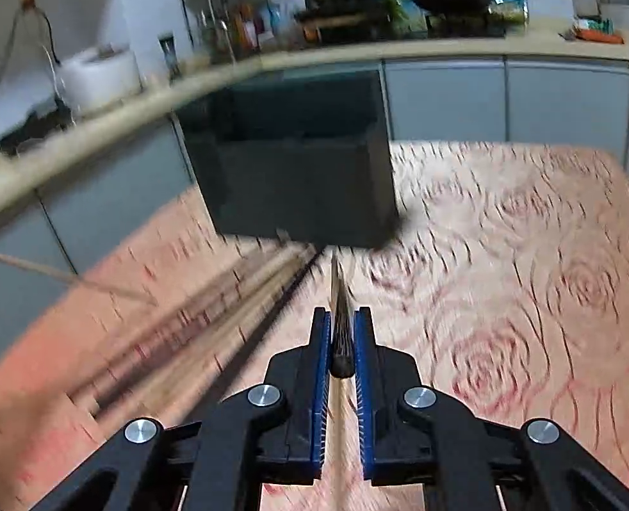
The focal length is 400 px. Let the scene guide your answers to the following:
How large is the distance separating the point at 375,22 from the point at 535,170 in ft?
3.526

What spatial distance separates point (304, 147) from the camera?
0.341 meters

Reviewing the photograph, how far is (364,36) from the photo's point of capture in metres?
1.232

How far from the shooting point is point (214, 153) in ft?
1.294

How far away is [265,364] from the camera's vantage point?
291 mm

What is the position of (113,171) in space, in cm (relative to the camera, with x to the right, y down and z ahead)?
(-48.4, -18.9, 84.0)

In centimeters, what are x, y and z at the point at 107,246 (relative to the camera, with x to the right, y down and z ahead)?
(-49.6, -1.4, 85.6)

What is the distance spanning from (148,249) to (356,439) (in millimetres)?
373

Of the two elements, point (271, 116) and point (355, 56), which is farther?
point (355, 56)

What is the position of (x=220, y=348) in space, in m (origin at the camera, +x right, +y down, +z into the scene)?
(-0.077, 0.077, 0.313)

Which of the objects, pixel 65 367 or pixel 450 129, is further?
pixel 450 129

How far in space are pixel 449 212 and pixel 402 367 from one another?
0.349 meters

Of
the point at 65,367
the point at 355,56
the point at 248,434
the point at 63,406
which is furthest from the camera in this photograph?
the point at 355,56

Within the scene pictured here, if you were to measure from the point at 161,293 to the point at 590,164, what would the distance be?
0.565 meters

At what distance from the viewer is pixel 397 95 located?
3.655ft

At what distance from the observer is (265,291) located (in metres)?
0.363

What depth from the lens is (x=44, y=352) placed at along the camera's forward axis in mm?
343

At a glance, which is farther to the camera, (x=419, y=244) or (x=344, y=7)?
(x=344, y=7)

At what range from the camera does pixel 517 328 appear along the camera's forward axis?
263 millimetres

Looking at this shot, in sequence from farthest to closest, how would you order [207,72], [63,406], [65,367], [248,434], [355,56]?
1. [207,72]
2. [355,56]
3. [65,367]
4. [63,406]
5. [248,434]

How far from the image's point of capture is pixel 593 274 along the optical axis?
0.282 meters

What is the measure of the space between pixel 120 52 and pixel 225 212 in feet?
3.375

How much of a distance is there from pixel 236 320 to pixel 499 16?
1539mm
